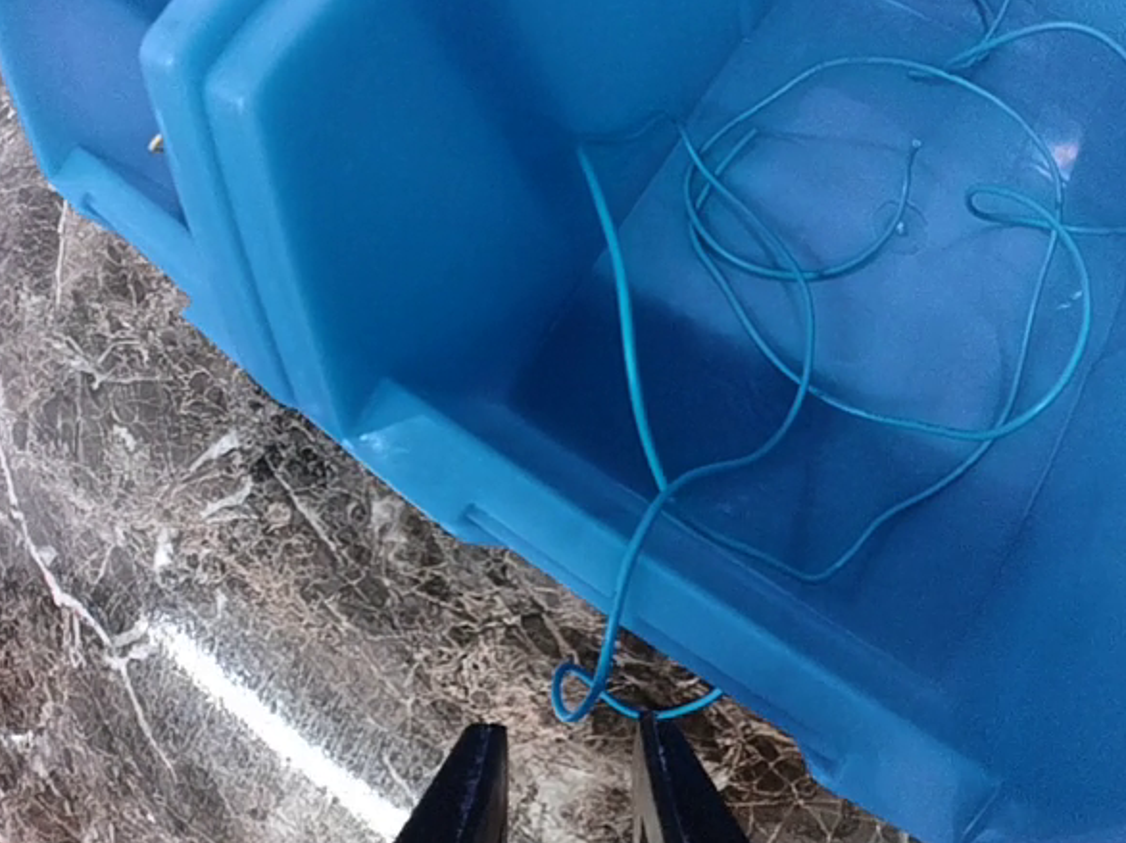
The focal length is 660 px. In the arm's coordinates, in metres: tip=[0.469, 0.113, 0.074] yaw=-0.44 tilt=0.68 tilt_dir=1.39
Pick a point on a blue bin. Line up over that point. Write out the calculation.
Blue bin: pixel (366, 208)
Where the gripper would land: (620, 682)
Error right in the picture ≈ -0.024 m
Error up in the picture ≈ 0.078 m
Picture right, in the arm's axes = (cos(yaw), sin(yaw)) = (cos(-0.44), sin(-0.44)) = (0.905, -0.426)
Picture up, in the arm's axes = (-sin(yaw), cos(yaw)) = (0.426, 0.905)
Move = error right × picture right + error up × picture up = -0.024 × (0.905, -0.426) + 0.078 × (0.426, 0.905) = (0.012, 0.081) m
New position = tip + move = (0.469, 0.113) + (0.012, 0.081) = (0.481, 0.194) m
Length of the move = √(0.012² + 0.081²) = 0.082 m
Lined up already (within 0.02 m)? 0.082 ≥ 0.02, so no
